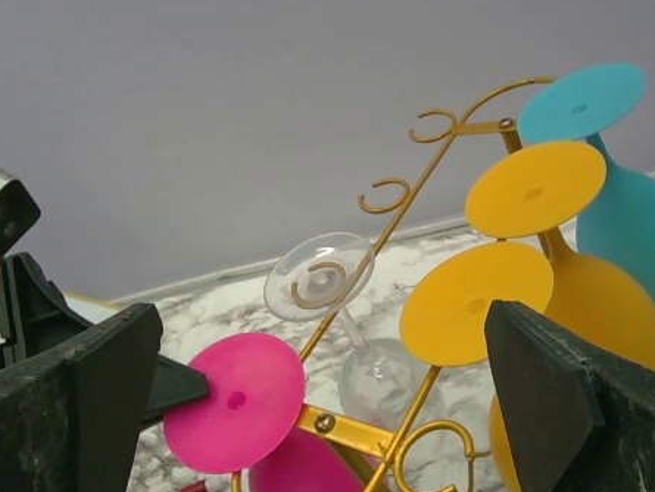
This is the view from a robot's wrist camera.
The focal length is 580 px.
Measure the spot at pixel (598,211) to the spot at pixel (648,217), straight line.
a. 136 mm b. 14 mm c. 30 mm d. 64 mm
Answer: c. 30 mm
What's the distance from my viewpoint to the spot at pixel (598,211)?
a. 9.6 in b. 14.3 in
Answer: b. 14.3 in
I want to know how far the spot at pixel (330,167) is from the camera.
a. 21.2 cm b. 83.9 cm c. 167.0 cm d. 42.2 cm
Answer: b. 83.9 cm
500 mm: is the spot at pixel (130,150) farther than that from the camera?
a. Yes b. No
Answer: a. Yes
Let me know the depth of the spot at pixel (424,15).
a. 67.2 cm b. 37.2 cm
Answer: a. 67.2 cm
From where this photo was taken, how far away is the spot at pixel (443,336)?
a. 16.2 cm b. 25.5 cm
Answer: b. 25.5 cm
